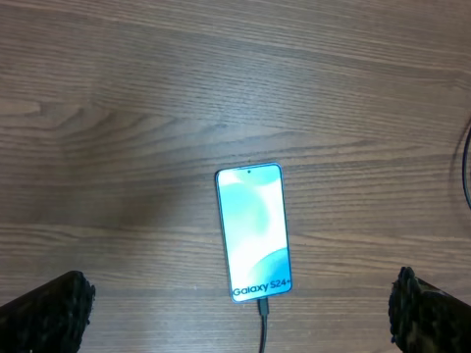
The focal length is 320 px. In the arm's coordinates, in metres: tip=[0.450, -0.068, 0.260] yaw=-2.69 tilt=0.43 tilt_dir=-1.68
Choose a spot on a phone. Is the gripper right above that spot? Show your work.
Phone: at (249, 185)
Spot straight below the gripper: (186, 184)
Gap right in the picture: about 0.070 m
Gap up in the picture: about -0.002 m
Picture right, in the arm's axes = (cos(yaw), sin(yaw)) = (cos(-2.69), sin(-2.69)) = (-0.900, -0.436)
Picture up, in the arm's axes = (-sin(yaw), cos(yaw)) = (0.436, -0.900)
Move = gap right * picture right + gap up * picture up = 0.070 * (-0.900, -0.436) + (-0.002) * (0.436, -0.900) = (-0.064, -0.029) m
New position = tip + move = (0.450, -0.068) + (-0.064, -0.029) = (0.386, -0.097) m
Length of the move = sqrt((-0.064)^2 + (-0.029)^2) = 0.070 m
Lined up (within 0.02 m)? 0.070 >= 0.02, so no
